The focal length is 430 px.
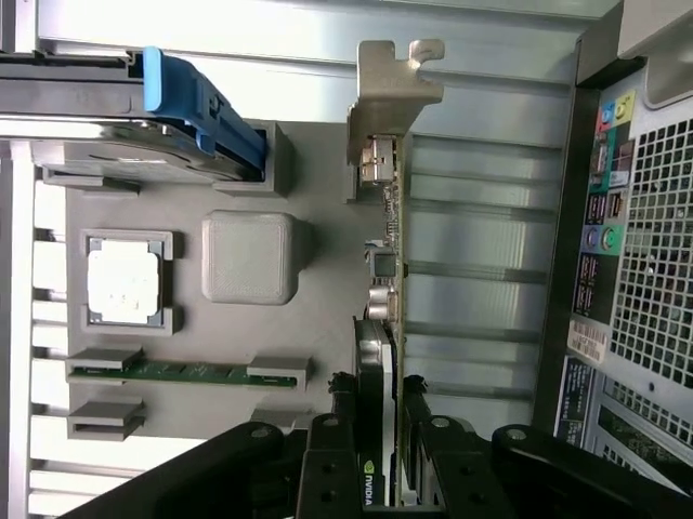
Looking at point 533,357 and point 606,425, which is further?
point 533,357

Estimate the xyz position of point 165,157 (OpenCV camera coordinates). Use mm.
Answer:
(-67, -40, 157)

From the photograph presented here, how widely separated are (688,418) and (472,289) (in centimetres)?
12.8

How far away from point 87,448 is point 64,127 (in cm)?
25.8

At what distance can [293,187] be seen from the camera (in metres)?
0.267

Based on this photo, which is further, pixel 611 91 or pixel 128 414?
pixel 128 414

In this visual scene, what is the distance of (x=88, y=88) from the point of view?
117 mm

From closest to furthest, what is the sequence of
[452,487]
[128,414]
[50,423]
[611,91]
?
[452,487]
[611,91]
[128,414]
[50,423]

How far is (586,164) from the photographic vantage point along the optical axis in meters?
0.251

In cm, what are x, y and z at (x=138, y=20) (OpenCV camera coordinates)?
(-13.1, -15.5, 26.6)

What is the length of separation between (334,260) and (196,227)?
89mm

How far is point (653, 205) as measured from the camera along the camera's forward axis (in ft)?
0.643

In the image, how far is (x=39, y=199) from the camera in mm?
277

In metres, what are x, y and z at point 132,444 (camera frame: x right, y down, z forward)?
(-0.147, 0.124, 0.291)

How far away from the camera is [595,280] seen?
0.238 m

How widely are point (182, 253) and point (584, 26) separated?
285 mm

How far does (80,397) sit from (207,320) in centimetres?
10.2

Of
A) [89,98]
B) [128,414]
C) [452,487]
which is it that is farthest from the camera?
[128,414]

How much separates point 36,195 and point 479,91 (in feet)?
0.961

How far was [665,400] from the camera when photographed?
0.178 meters

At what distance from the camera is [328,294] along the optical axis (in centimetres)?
27.2

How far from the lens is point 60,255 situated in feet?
0.918

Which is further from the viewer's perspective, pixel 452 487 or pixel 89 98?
pixel 89 98
